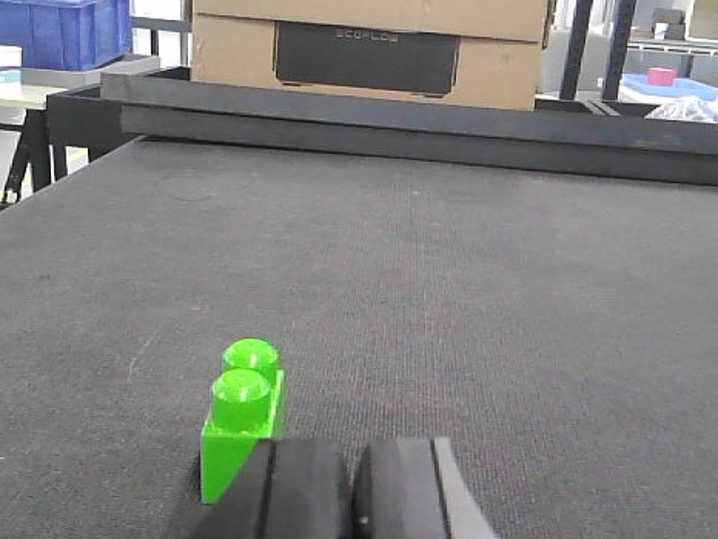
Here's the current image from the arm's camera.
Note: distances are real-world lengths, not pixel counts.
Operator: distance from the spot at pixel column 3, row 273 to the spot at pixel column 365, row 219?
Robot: about 34.4 centimetres
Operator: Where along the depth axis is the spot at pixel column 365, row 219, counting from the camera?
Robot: about 77.3 centimetres
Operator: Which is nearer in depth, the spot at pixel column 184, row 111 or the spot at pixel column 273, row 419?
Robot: the spot at pixel column 273, row 419
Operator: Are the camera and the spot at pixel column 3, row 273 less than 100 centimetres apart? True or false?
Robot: true
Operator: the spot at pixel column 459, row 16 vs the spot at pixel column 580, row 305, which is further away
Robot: the spot at pixel column 459, row 16
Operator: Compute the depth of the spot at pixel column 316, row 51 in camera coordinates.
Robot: about 101.1 centimetres
